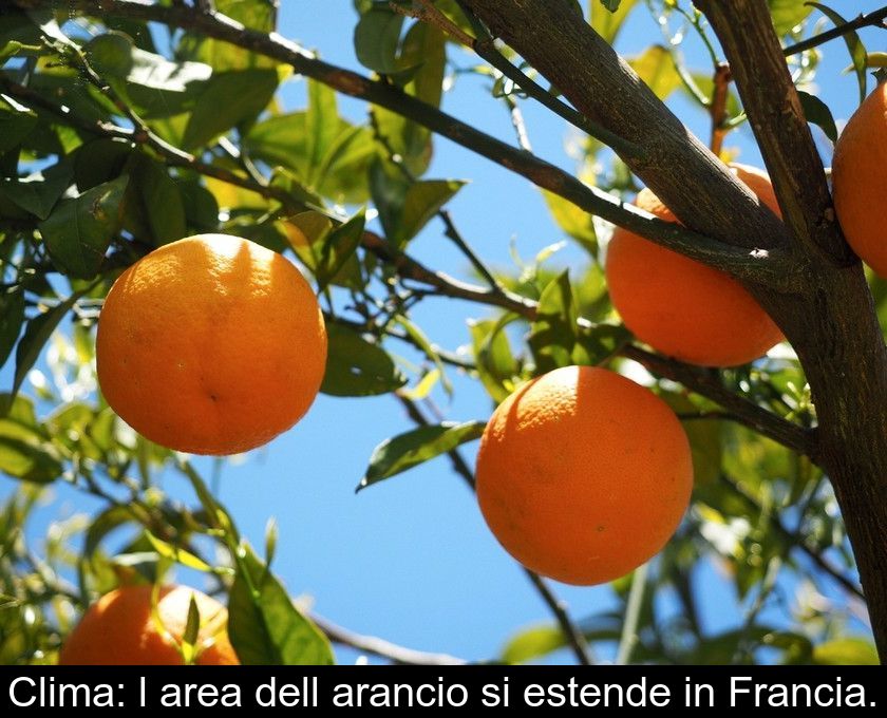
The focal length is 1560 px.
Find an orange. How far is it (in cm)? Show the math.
Pixel: (210, 344)
Edge pixels: (96, 355), (324, 336)
Apparent size = √((324 - 96)² + (355 - 336)²) = 229 px
Real size ≈ 7.0 cm
Depth = focal length × real size / apparent size = 1560 × 7.0 / 229 = 47.7 cm
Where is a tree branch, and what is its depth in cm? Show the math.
Pixel: (728, 399)
Edge pixels: (628, 344), (816, 456)
Apparent size = √((816 - 628)² + (456 - 344)²) = 219 px
Real size ≈ 7.6 cm
Depth = focal length × real size / apparent size = 1560 × 7.6 / 219 = 54.1 cm
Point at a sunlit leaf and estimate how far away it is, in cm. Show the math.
Pixel: (417, 449)
Edge pixels: (357, 487), (482, 421)
Apparent size = √((482 - 357)² + (487 - 421)²) = 141 px
Real size ≈ 4.9 cm
Depth = focal length × real size / apparent size = 1560 × 4.9 / 141 = 54.2 cm
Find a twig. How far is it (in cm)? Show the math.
Pixel: (531, 575)
Edge pixels: (400, 394), (590, 664)
Apparent size = √((590 - 400)² + (664 - 394)²) = 330 px
Real size ≈ 14.7 cm
Depth = focal length × real size / apparent size = 1560 × 14.7 / 330 = 69.5 cm
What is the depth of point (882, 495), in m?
0.47
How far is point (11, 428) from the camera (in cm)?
66.3
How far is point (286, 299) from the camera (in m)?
0.48
